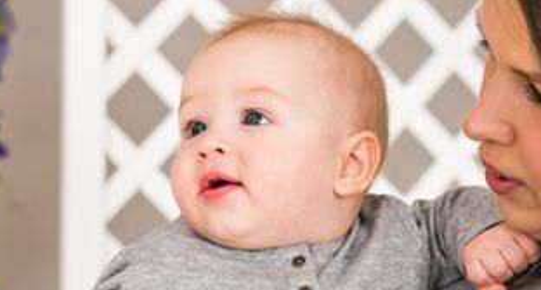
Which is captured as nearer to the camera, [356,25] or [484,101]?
[484,101]

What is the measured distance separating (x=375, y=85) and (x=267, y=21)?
0.40 ft

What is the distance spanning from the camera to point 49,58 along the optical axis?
2.76 metres

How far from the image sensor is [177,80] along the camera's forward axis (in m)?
2.41

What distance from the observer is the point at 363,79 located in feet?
4.46

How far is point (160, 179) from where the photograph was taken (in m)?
2.44

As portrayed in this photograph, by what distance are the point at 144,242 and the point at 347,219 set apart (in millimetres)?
188

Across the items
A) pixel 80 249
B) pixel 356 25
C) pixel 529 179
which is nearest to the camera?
pixel 529 179

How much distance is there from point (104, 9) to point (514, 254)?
4.23 ft

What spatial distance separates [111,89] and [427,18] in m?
0.57

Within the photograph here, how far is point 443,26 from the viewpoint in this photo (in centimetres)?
251

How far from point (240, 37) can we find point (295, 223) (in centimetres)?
19

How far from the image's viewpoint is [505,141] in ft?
3.63

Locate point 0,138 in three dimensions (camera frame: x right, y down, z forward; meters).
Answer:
(-0.51, -0.01, 2.70)

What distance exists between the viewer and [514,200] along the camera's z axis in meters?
1.14

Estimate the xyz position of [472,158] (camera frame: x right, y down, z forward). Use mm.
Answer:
(370, 25, 2597)

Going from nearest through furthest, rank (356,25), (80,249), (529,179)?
(529,179)
(80,249)
(356,25)

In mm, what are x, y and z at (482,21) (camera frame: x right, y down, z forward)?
(169, -98, 1127)

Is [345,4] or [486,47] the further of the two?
[345,4]

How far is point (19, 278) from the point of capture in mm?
2743

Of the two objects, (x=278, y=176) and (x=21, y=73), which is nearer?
(x=278, y=176)

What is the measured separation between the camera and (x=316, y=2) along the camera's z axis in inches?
98.5

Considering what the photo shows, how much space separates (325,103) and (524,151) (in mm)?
270
